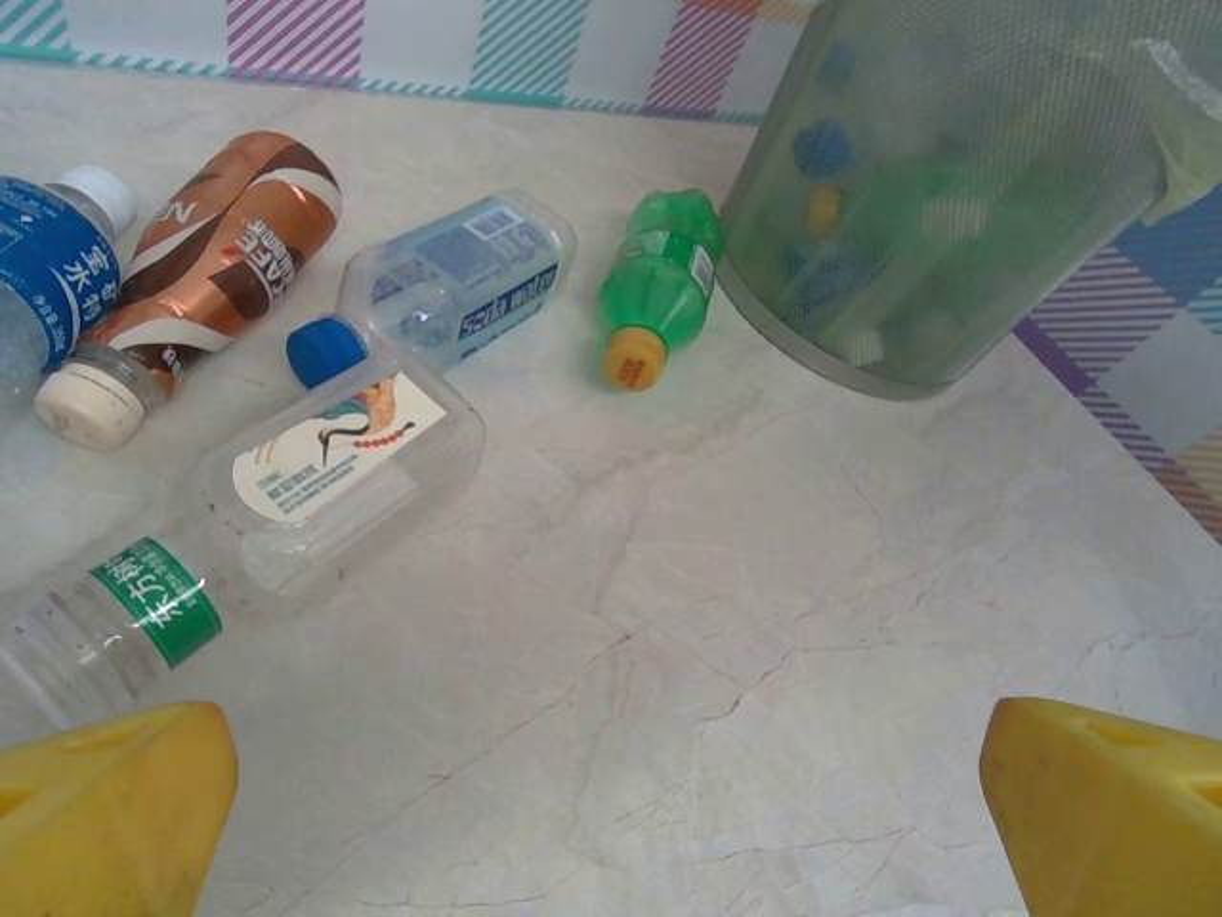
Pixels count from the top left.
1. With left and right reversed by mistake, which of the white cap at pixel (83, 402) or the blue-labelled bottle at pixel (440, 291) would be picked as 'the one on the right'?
the white cap
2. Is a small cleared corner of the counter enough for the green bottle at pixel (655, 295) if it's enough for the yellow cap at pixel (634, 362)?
no
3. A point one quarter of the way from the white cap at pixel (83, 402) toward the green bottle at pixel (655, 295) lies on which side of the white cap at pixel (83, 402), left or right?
right
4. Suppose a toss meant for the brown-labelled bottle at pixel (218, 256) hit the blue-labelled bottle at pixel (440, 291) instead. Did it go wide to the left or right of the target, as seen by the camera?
right
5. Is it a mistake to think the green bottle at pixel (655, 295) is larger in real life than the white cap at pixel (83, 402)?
no
